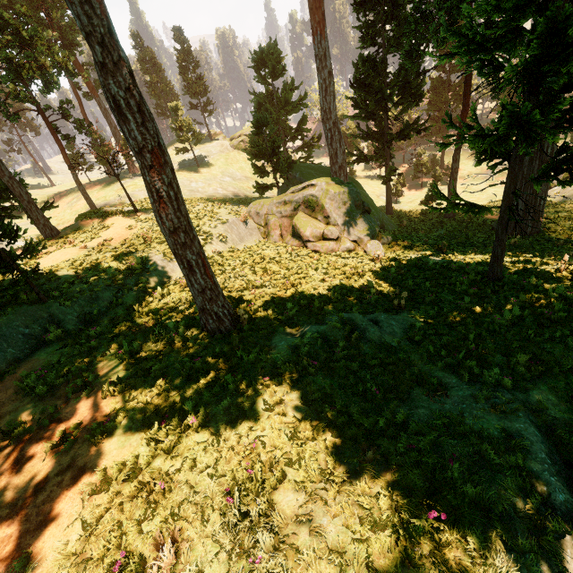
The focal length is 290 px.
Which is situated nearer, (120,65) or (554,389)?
(120,65)

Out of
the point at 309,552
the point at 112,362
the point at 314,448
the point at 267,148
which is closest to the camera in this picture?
the point at 309,552

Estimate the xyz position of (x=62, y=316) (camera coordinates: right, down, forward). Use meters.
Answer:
(-7.61, 1.02, 9.73)

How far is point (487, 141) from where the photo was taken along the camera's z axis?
7.74 meters

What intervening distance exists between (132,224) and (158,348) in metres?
11.9

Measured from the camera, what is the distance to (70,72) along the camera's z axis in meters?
25.1

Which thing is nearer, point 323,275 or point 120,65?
point 120,65

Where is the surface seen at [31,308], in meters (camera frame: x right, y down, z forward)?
(-8.45, 0.73, 9.50)

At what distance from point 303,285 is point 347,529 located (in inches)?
336

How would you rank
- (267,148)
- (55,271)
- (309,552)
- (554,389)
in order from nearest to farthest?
(309,552)
(554,389)
(55,271)
(267,148)

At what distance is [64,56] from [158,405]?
34023 mm

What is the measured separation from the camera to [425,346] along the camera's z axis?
7695 millimetres

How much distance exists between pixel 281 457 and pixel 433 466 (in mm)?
2365

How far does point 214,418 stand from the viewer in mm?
5578

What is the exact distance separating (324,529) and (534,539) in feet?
8.44

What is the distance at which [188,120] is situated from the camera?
40.6 metres

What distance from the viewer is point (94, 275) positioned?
11711mm

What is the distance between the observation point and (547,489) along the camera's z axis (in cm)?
402

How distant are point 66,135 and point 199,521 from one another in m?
37.3

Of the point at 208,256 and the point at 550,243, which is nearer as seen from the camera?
the point at 208,256

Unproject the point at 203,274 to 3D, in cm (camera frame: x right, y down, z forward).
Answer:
(-221, -32, 764)

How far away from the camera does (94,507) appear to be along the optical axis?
4395 millimetres

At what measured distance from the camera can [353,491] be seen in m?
4.24
